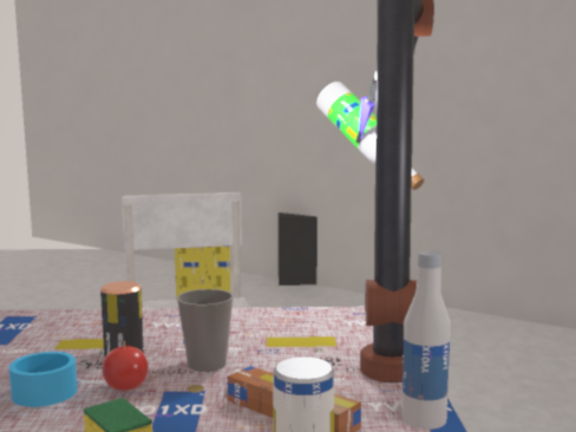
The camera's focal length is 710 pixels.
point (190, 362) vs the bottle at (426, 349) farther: Point (190, 362)
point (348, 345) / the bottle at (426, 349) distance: 13.4 inches
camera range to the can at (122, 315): 45.1 inches
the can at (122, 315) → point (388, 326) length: 16.9 inches
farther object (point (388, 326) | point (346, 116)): Point (346, 116)
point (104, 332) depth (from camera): 45.7 inches
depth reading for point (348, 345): 48.6 inches
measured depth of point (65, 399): 40.0 inches
